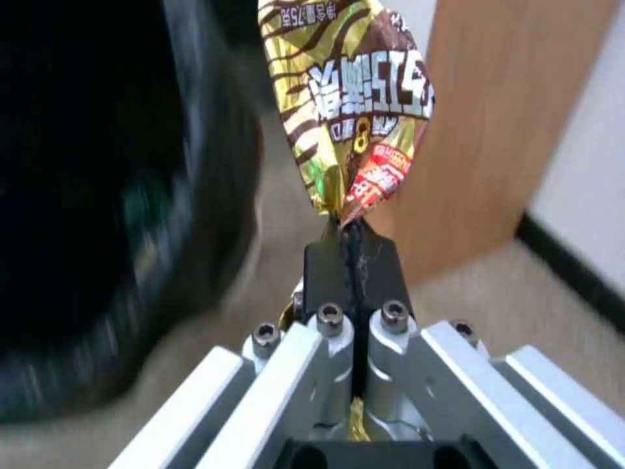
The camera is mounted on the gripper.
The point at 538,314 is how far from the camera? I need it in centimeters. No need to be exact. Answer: ~55 centimeters
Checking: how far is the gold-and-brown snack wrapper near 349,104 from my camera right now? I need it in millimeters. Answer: ~126 millimeters
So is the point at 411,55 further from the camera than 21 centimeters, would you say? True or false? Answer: False
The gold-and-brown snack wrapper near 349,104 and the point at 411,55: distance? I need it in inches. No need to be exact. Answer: ~1 inch
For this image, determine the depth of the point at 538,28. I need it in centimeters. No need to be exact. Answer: ~42 centimeters
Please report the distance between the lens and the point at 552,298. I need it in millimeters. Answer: ~573 millimeters
